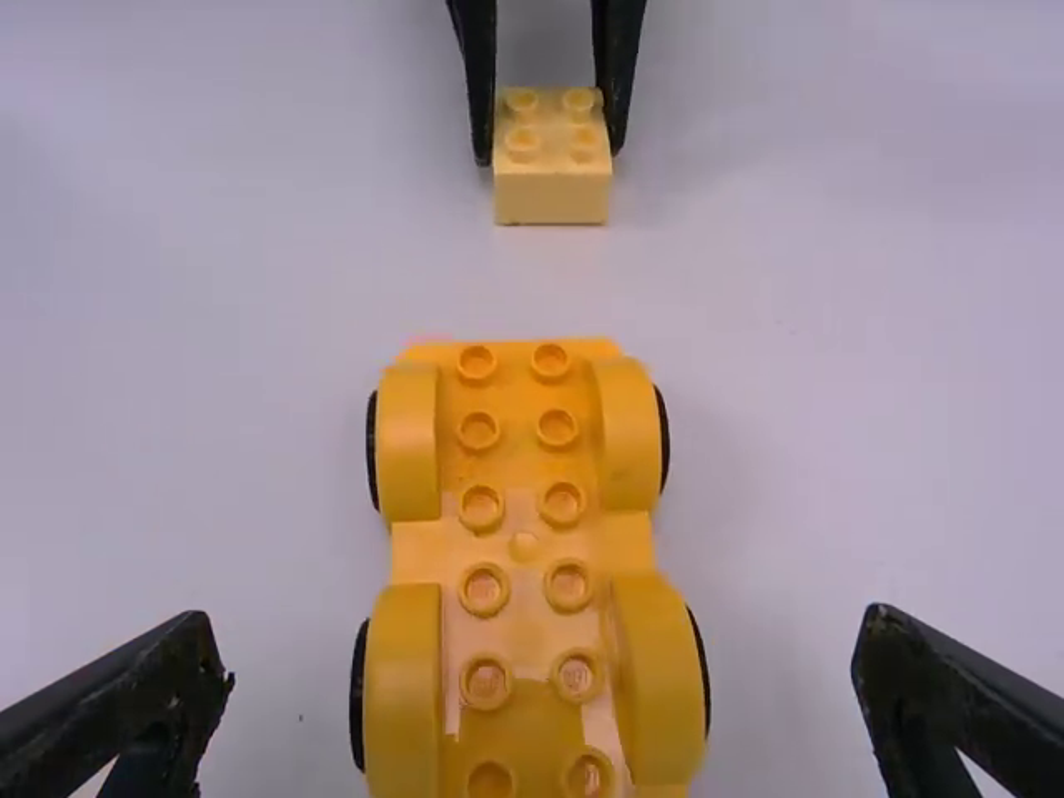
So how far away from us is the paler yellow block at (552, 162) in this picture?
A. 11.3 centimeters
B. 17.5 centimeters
B.
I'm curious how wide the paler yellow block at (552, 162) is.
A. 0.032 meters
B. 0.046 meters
A.
